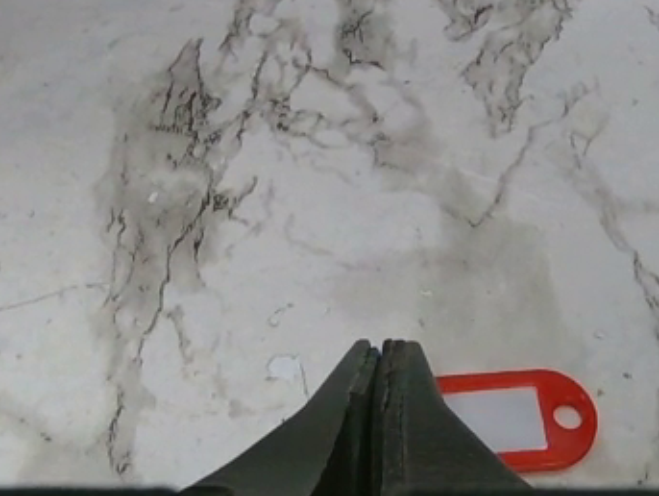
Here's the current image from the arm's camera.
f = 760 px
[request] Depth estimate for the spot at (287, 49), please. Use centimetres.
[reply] 23.3 centimetres
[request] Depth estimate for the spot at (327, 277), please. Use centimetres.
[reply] 18.3 centimetres
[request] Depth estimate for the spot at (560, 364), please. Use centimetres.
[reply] 16.2 centimetres
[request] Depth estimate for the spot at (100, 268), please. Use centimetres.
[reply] 19.3 centimetres
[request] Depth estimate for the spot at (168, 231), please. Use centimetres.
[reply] 19.7 centimetres
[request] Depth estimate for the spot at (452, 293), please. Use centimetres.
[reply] 17.6 centimetres
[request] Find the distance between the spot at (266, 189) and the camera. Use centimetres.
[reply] 20.2 centimetres
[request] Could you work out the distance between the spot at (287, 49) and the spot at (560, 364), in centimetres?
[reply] 12.9 centimetres
